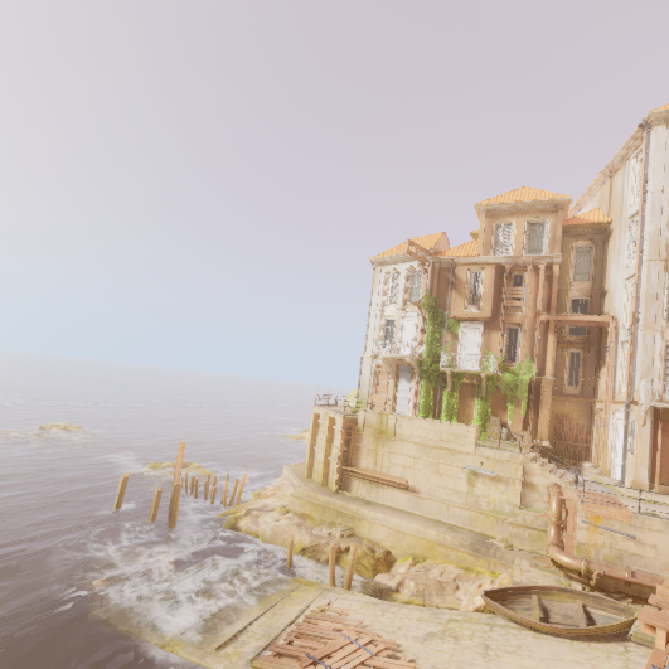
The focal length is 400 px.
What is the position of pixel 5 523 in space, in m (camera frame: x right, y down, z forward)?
(-20.59, 12.00, 26.20)

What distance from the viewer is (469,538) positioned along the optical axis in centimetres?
1993

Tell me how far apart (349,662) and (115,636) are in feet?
30.3

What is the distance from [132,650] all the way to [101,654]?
4.19 feet

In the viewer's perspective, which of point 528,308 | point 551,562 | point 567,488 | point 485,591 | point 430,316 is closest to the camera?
point 485,591

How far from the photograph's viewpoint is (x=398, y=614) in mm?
16153

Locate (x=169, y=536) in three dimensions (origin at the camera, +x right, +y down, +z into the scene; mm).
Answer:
(-10170, 12616, 25140)

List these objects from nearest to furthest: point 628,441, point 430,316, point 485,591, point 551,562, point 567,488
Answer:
1. point 485,591
2. point 551,562
3. point 567,488
4. point 628,441
5. point 430,316

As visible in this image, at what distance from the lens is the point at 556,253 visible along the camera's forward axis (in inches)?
1035

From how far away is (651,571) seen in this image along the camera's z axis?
1452cm

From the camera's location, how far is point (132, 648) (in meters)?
14.9

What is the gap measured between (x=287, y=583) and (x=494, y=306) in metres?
21.5

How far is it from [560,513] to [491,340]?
1311cm

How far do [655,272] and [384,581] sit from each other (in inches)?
862

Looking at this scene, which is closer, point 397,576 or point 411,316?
point 397,576

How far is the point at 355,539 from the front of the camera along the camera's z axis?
74.0 ft

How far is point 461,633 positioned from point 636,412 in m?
14.5

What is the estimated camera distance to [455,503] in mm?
21910

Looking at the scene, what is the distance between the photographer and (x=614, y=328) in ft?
77.8

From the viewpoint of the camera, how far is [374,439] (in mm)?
25972

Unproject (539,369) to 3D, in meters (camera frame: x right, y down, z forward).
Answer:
(13.94, 2.44, 26.25)

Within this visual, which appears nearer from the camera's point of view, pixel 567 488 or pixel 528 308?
pixel 567 488

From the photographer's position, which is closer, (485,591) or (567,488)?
(485,591)
